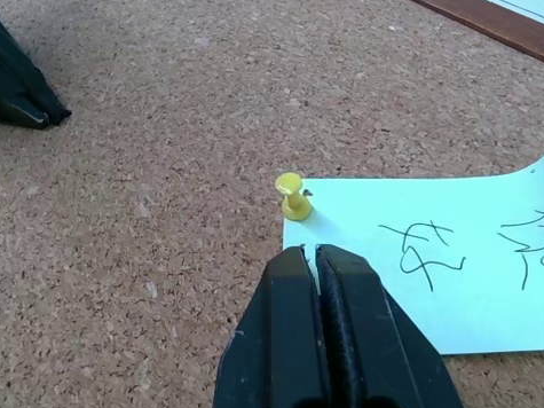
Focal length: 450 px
At what distance from the camera does point (209, 124) appear? Tell me briefly. Measured from the camera, point (209, 124) is 15 cm away.
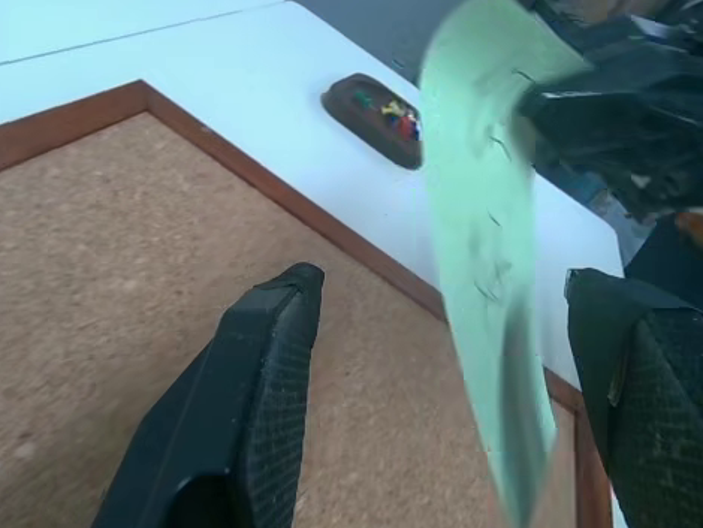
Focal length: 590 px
At what distance from the camera does point (62, 129) appear? Tell me briefly. Measured from the camera, point (62, 129) is 25 cm away.
